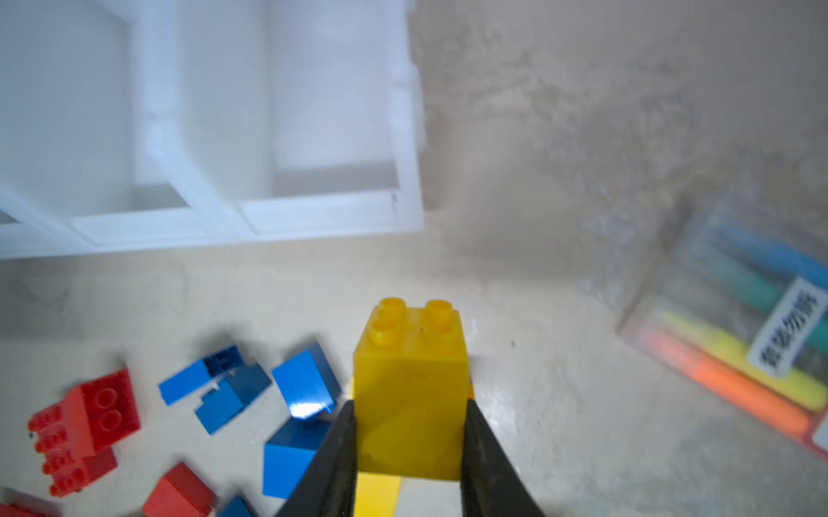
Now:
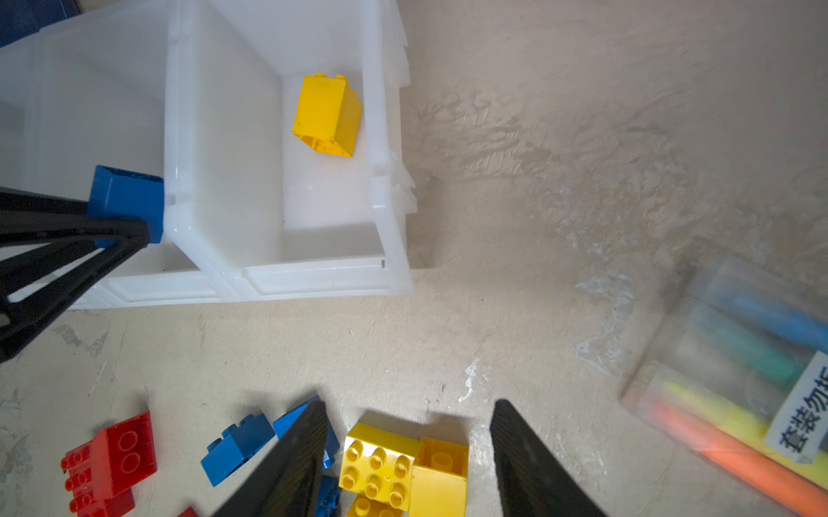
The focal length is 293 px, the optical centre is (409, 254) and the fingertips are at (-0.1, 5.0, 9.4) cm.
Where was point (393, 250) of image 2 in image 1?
[408, 178]
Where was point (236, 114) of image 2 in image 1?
[224, 26]
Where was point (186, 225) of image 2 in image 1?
[170, 147]
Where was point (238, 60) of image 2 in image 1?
out of view
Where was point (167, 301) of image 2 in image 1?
[144, 245]
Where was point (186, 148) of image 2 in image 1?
[166, 56]
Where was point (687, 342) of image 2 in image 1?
[682, 276]
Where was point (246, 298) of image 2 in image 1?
[240, 238]
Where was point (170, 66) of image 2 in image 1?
out of view
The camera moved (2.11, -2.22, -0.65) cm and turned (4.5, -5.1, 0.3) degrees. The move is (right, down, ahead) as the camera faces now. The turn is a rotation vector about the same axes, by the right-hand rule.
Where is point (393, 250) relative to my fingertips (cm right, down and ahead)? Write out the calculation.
Match in image 1: (408, 178)
Lens distortion: small, but non-square pixels can throw off triangulation
Estimated depth ≈ 15.4 cm
Right of the camera = (x - centre x) * depth / focal length = (393 - 409) * 15.4 / 293 = -0.8 cm
Down from the camera = (y - centre y) * depth / focal length = (250 - 254) * 15.4 / 293 = -0.2 cm
From the fingertips = (right, down, depth) - fingertips = (-0.8, -0.2, 15.4) - (-0.1, 5.0, 9.4) = (-0.7, -5.2, 6.0) cm
Is that point where the fingertips would close? no
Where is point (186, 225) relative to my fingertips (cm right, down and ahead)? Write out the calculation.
Match in image 1: (170, 147)
Lens distortion: small
With the camera's turn undone = (170, 147) rotated by (-4.5, 5.1, -0.3) degrees = (215, 179)
Shift in y = 179 - 225 = -46 px
Pixels from centre = 179 - 254 = -75 px
Depth = (focal length * move down - pixels from centre * move ahead) / shift = (293 * (-2.22) - (-75) * (-0.65)) / (-46) = (-650.46 - 48.75) / (-46) = -699.21 / (-46) = 15.2 cm
Right of the camera = (x - centre x) * depth / focal length = (186 - 409) * 15.2 / 293 = -11.6 cm
Down from the camera = (y - centre y) * depth / focal length = (225 - 254) * 15.2 / 293 = -1.5 cm
From the fingertips = (right, down, depth) - fingertips = (-11.6, -1.5, 15.2) - (-0.1, 5.0, 9.4) = (-11.5, -6.5, 5.8) cm
Is that point where the fingertips would close? no
